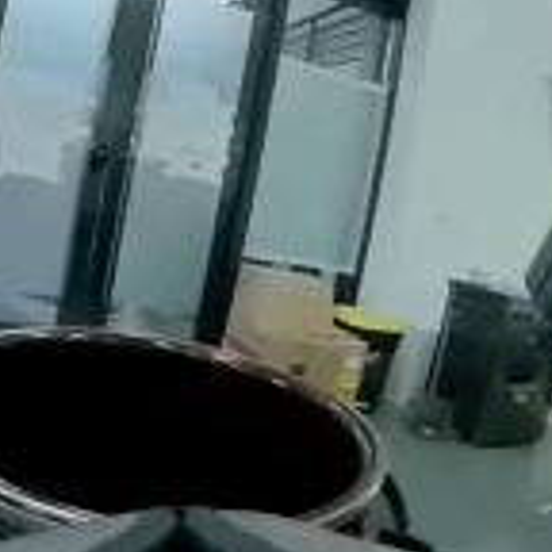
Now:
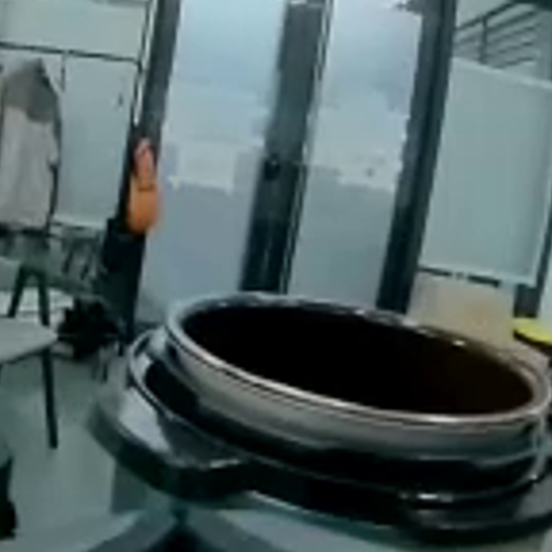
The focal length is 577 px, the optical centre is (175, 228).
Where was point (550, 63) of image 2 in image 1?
[372, 65]
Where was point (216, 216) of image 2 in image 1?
[40, 207]
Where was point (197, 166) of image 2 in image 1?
[20, 155]
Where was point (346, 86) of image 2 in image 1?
[176, 78]
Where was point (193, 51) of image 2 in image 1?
[21, 36]
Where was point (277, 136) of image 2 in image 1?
[104, 126]
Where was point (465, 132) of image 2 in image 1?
[290, 128]
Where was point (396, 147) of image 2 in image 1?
[223, 141]
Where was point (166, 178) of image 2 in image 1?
out of view
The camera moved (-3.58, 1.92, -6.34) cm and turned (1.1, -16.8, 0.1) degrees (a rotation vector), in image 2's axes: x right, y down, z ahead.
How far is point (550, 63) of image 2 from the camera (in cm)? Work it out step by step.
Same point in image 1: (372, 65)
Lens distortion: too large to triangulate
Depth by eye ≈ 326.9 cm
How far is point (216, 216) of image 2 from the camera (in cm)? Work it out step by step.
Same point in image 1: (40, 207)
Lens distortion: small
Without the rotation = (40, 207) rotated by (-1.1, 16.8, -0.1) degrees = (212, 219)
Parallax in x = 212 − 216 = -4 px, too small to triangulate
Depth by eye ≈ 325.9 cm
